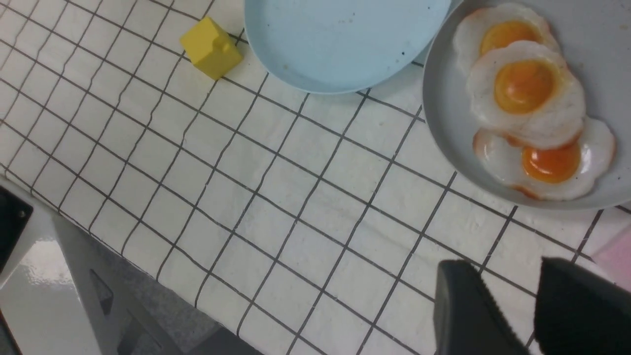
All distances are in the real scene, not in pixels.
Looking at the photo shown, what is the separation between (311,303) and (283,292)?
2.6cm

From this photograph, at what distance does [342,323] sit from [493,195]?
15.0 centimetres

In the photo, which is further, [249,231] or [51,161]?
[51,161]

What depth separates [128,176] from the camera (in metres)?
0.45

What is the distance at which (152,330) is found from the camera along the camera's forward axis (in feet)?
1.89

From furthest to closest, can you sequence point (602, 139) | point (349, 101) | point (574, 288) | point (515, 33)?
point (349, 101) > point (515, 33) > point (602, 139) > point (574, 288)

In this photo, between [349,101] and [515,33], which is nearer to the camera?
[515,33]

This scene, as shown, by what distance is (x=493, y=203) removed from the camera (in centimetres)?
32.9

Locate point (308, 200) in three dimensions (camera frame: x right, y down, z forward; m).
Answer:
(-0.014, 0.013, 0.378)

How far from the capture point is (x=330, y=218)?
0.37 meters

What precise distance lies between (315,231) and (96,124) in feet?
0.91

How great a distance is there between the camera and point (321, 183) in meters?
0.38

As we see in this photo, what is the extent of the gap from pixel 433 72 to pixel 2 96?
50.7 centimetres

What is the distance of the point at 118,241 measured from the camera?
1.442 feet

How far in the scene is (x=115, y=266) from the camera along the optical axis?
1.705 ft

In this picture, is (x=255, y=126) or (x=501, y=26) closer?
(x=501, y=26)

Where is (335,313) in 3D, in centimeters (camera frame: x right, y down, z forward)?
(0.8, 10.2, 35.5)

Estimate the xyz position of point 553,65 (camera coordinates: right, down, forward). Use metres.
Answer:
(0.158, -0.083, 0.313)

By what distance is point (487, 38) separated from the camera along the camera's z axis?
0.34 m

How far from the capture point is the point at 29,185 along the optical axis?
492 millimetres

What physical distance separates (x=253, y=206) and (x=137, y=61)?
214 mm

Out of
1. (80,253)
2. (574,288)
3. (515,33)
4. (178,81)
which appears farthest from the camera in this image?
(80,253)

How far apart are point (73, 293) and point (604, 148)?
50.8cm
